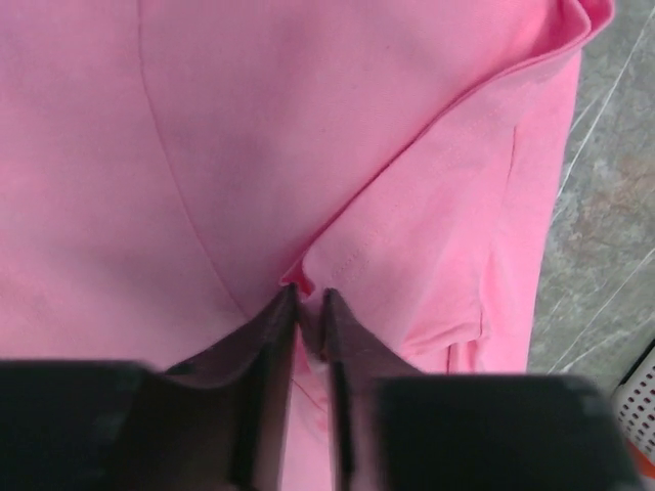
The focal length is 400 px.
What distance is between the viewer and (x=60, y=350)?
0.123 metres

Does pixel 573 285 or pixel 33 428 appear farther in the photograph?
pixel 573 285

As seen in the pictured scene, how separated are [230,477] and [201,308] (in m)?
0.080

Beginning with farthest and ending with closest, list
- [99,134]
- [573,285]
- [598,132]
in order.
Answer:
1. [573,285]
2. [598,132]
3. [99,134]

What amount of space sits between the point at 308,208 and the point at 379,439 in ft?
0.371

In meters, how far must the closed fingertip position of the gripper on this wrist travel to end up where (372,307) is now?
0.031

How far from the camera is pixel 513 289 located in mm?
229

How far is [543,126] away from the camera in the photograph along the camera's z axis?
6.93 inches

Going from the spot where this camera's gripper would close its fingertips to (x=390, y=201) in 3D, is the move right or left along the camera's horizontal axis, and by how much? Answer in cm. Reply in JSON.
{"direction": "right", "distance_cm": 3.0}

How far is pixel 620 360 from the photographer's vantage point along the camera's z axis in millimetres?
427

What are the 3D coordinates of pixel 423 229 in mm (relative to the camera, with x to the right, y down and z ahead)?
(40, -8, 165)

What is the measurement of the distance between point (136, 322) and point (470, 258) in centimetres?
14.9

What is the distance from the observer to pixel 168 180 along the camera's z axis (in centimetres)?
11.5

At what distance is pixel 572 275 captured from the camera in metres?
0.283

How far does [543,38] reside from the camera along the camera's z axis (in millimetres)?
150

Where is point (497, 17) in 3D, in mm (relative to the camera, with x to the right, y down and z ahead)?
(60, -81, 139)

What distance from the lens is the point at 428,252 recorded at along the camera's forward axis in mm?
172

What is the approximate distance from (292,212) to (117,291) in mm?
60

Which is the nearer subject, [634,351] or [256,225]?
[256,225]

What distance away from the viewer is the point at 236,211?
12.8 cm

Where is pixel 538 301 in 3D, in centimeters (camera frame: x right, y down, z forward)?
(14.8, 3.7, 27.6)

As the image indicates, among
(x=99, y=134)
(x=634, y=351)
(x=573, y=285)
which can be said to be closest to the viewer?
(x=99, y=134)

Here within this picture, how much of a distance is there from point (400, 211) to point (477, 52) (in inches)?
2.46

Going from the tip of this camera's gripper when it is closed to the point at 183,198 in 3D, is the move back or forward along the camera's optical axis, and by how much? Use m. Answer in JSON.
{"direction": "back", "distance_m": 0.031}

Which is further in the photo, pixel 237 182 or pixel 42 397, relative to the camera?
pixel 237 182

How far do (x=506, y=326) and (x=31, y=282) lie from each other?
235 mm

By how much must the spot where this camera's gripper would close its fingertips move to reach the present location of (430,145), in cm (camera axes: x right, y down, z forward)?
(4.5, -5.6, 0.0)
